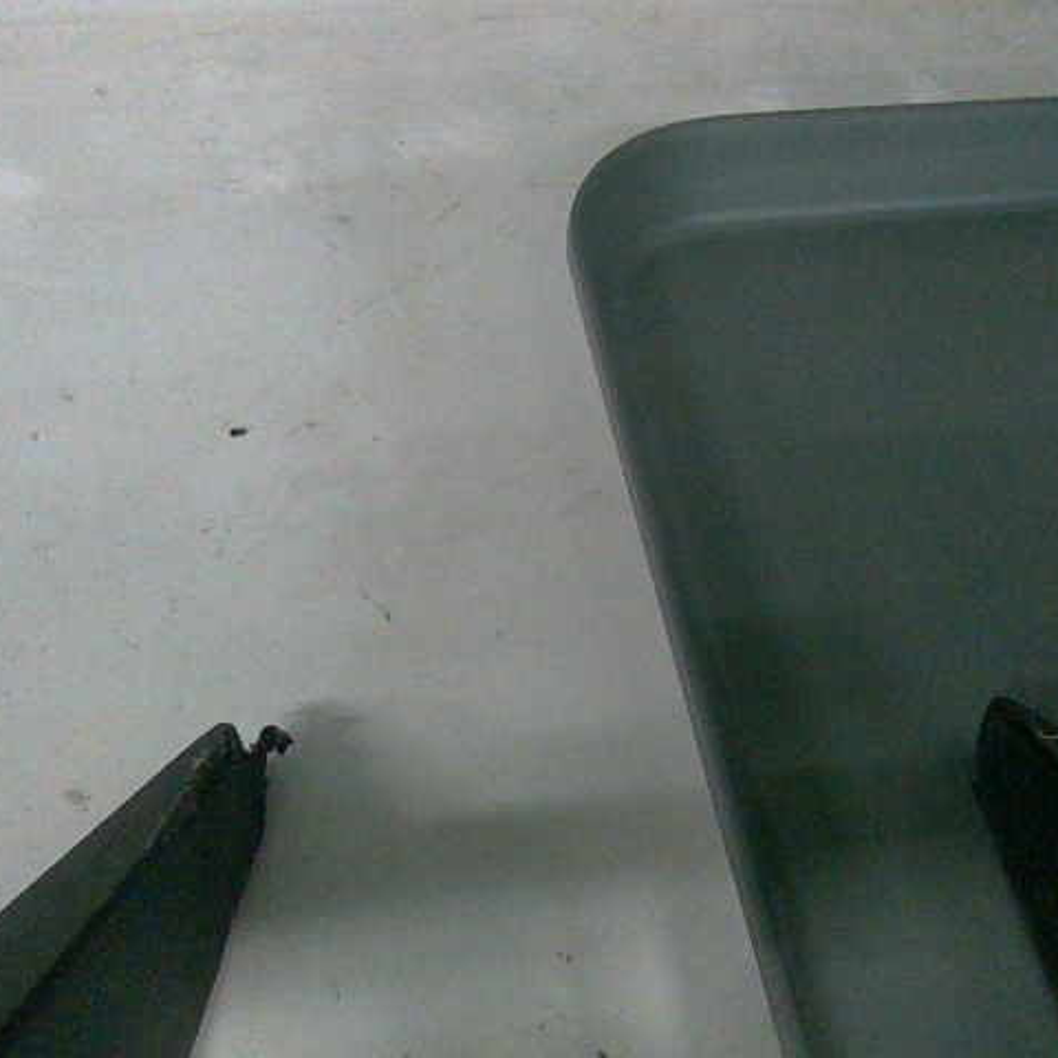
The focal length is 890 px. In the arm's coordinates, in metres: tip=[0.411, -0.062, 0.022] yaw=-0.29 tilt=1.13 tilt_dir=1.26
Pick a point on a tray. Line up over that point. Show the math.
Tray: at (907, 340)
Spot straight below the gripper: (602, 768)
Error right in the image ≈ 0.056 m
Error up in the image ≈ 0.072 m
Image right, in the arm's axes = (cos(yaw), sin(yaw)) = (cos(-0.29), sin(-0.29)) = (0.958, -0.286)
Image up, in the arm's axes = (-sin(yaw), cos(yaw)) = (0.286, 0.958)
Move = error right × image right + error up × image up = 0.056 × (0.958, -0.286) + 0.072 × (0.286, 0.958) = (0.074, 0.053) m
Target = tip + move = (0.411, -0.062) + (0.074, 0.053) = (0.485, -0.009) m
Length of the move = √(0.074² + 0.053²) = 0.091 m
Lined up to begin with (within 0.02 m)? 0.091 ≥ 0.02, so no
